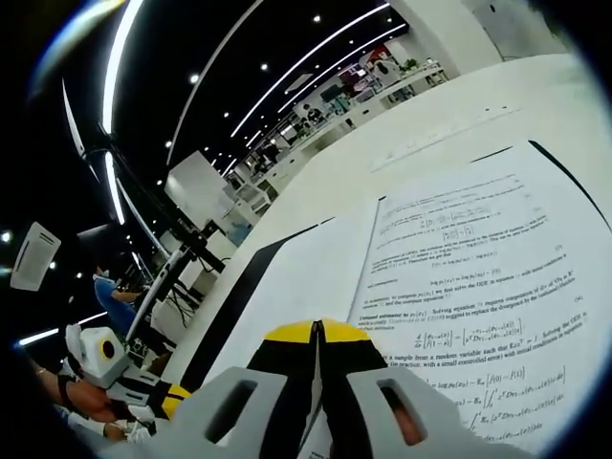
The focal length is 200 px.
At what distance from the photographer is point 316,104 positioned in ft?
15.900

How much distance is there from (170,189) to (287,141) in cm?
336.5

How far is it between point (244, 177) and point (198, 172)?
52.30 inches

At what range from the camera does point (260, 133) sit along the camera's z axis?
5.097 m

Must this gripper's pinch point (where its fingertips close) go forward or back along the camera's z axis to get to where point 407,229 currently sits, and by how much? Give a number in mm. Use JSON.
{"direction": "forward", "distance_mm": 26}

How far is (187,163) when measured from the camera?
3.953m

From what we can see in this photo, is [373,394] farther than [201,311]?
No

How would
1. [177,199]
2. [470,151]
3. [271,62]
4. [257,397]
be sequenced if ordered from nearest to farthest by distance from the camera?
[257,397], [470,151], [271,62], [177,199]

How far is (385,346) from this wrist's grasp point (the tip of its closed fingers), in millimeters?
48

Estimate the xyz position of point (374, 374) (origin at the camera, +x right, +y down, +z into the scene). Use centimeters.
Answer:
(2.2, 5.0, 5.7)

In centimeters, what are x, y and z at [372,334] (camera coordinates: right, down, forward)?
(3.5, 5.9, 10.6)

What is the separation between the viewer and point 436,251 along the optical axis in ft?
0.380

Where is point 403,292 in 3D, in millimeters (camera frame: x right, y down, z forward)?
(56, 36, 114)

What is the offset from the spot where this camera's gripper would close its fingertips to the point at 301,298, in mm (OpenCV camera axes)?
(-15, 0, 61)

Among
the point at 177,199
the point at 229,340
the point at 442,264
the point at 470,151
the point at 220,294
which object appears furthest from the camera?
the point at 177,199

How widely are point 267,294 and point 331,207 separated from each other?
0.548ft

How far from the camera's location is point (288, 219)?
0.439 metres

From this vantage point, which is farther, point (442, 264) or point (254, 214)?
point (254, 214)

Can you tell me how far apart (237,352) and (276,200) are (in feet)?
2.001

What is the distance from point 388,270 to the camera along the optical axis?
136 millimetres

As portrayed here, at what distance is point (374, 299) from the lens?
12.6 centimetres

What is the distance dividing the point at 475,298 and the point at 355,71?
5.241m

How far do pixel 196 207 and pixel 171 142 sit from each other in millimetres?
1580

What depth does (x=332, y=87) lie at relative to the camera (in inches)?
168.91

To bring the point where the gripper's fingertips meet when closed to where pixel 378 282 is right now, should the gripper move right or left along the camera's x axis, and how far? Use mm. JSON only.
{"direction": "right", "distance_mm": 41}

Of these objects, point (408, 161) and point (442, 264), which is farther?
point (408, 161)

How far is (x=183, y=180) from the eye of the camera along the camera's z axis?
3779 millimetres
